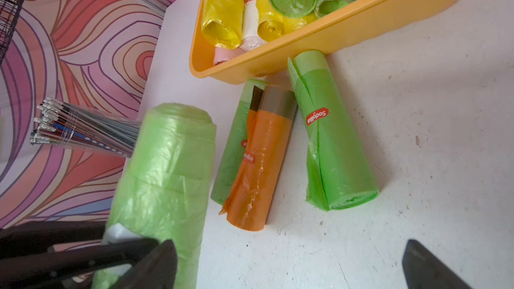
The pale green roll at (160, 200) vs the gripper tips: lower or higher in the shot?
Higher
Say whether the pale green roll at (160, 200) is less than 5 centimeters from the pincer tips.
No
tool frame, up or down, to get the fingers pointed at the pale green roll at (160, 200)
Down
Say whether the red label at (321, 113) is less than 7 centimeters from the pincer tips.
No
